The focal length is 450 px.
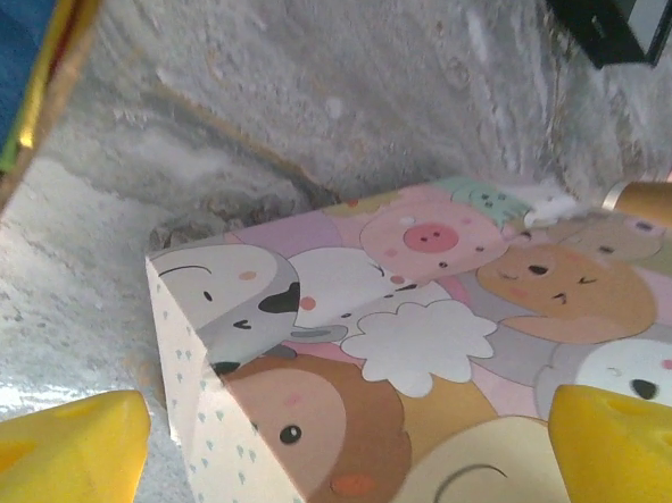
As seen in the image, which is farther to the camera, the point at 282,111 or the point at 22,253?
the point at 282,111

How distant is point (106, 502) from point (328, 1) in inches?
8.30

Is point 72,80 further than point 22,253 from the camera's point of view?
No

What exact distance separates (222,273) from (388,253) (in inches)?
2.71

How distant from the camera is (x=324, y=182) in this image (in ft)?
0.765

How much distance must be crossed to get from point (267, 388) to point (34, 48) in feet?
0.341

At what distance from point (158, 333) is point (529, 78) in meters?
0.290

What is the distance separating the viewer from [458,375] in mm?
134

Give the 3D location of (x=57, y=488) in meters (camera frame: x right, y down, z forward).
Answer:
(-0.042, 0.035, 0.067)

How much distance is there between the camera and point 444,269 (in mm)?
184

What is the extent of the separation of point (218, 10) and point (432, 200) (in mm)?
134

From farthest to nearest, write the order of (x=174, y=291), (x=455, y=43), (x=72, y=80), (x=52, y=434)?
(x=455, y=43)
(x=174, y=291)
(x=72, y=80)
(x=52, y=434)

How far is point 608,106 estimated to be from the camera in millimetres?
382

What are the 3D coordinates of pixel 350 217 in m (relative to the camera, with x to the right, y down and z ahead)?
(0.007, -0.016, 0.213)

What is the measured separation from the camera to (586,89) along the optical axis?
1.166 ft

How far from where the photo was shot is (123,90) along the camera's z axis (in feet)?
0.556

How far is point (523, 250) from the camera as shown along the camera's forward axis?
197 millimetres

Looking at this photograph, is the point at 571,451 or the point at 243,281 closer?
the point at 571,451

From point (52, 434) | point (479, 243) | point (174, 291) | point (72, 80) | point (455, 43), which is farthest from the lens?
point (455, 43)

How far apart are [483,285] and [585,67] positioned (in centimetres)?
27.2

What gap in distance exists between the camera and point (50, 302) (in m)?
0.174

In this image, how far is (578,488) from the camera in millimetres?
83

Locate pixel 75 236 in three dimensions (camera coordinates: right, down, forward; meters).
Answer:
(-0.101, -0.006, 0.173)
